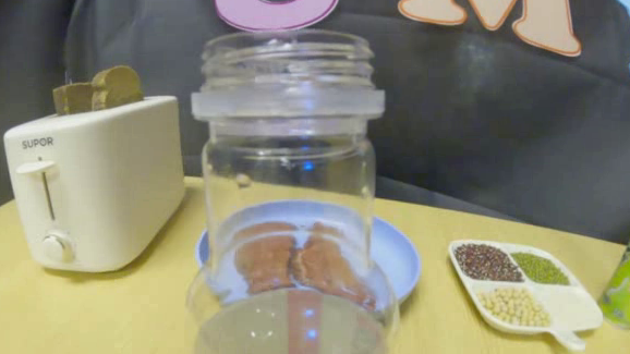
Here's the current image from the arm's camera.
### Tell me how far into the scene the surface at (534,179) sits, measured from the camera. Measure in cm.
about 59.7 centimeters

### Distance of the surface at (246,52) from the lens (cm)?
about 7.4 centimeters

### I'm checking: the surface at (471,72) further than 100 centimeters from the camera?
no

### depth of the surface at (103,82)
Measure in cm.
about 33.5 centimeters

